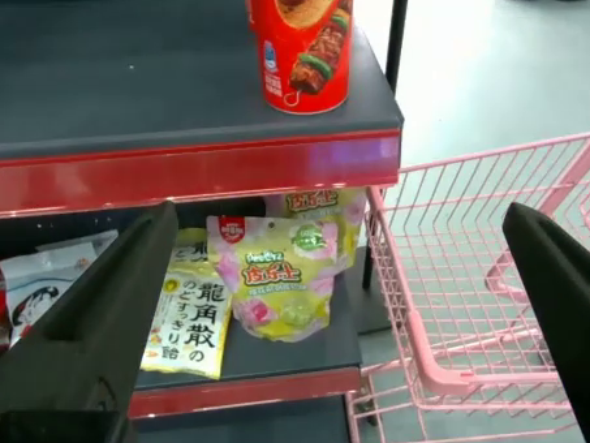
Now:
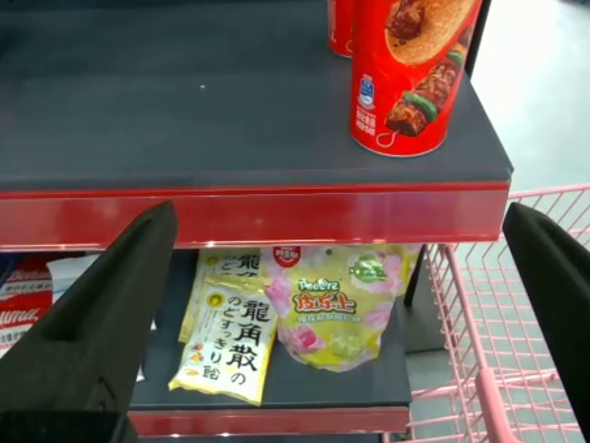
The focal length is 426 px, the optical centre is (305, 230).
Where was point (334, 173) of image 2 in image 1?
[247, 131]
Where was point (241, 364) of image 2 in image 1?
[199, 342]
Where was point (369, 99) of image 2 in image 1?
[272, 63]
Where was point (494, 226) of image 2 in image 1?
[394, 169]
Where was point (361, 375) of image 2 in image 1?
[314, 344]
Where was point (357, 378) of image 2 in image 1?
[310, 346]
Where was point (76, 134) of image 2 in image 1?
[10, 113]
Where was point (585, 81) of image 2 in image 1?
[521, 68]
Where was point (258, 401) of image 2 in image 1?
[217, 376]
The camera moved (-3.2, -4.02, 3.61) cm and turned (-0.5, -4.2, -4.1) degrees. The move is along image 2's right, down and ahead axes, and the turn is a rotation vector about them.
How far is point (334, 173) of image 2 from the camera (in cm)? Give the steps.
In image 1: (247, 131)
Lens distortion: small
With the camera's turn undone = (247, 131) rotated by (0.5, 4.2, 4.1) degrees = (286, 125)
Disparity in x = 286 - 334 = -48 px
Pixels from centre = 286 - 305 = -19 px
Depth = (focal length * move right - pixels from centre * move ahead) / disparity = (426 * (-3.2) - (-19) * 3.61) / (-48) = (-1363.2 - (-68.59)) / (-48) = -1294.61 / (-48) = 27.0 cm
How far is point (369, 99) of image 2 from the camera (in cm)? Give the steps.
In image 1: (272, 63)
Lens distortion: small
With the camera's turn undone = (272, 63) rotated by (0.5, 4.2, 4.1) degrees = (315, 58)
Disparity in x = 315 - 369 = -54 px
Pixels from centre = 315 - 305 = 10 px
Depth = (focal length * move right - pixels from centre * move ahead) / disparity = (426 * (-3.2) - 10 * 3.61) / (-54) = (-1363.2 - 36.1) / (-54) = -1399.3 / (-54) = 25.9 cm
